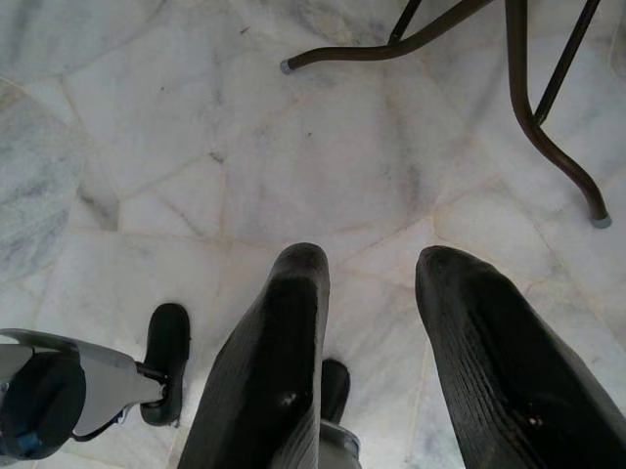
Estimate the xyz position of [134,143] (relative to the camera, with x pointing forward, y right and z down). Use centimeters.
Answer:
(77.7, -35.3, -17.5)

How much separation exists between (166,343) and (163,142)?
383 millimetres

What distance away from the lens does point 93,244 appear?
73.8cm

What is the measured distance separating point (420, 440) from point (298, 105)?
0.628 m

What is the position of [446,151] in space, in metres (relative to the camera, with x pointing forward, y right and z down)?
(0.725, 0.246, -0.146)

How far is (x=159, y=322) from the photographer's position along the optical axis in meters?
0.674

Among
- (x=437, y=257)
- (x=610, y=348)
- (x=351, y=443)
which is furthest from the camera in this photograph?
(x=610, y=348)

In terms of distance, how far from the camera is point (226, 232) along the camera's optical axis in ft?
2.370

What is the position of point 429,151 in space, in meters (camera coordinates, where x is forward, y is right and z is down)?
(0.727, 0.216, -0.147)

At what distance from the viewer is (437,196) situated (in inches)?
27.90

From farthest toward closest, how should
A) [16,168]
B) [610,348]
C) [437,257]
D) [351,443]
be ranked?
[16,168] > [610,348] > [351,443] > [437,257]

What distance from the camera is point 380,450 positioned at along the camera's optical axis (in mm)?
631

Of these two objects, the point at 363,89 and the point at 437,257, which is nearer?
the point at 437,257

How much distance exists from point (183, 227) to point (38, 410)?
44.1 cm

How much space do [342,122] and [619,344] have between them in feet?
1.981

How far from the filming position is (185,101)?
78.8 cm

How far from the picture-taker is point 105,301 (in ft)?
2.342

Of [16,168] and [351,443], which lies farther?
[16,168]

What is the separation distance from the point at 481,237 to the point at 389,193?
0.177m

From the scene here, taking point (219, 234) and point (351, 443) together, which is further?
point (219, 234)

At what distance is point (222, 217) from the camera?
72.9 centimetres

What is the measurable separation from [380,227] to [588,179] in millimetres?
330

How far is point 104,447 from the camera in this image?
66.2 cm
